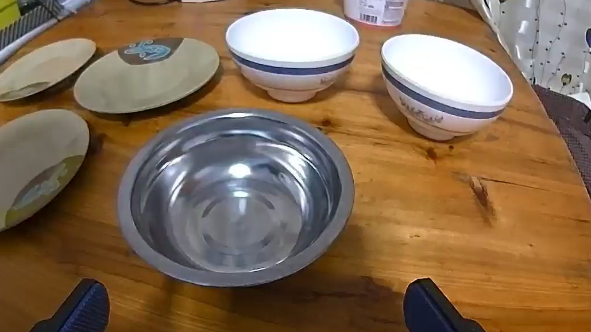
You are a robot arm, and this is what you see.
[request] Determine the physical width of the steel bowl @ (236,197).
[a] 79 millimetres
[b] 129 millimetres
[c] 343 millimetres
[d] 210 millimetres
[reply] [b] 129 millimetres
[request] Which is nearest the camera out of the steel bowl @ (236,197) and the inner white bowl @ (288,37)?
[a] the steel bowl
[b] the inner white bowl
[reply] [a] the steel bowl
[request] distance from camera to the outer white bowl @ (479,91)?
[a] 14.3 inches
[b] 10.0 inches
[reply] [b] 10.0 inches
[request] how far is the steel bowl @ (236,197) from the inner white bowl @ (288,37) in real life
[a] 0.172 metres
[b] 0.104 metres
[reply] [a] 0.172 metres
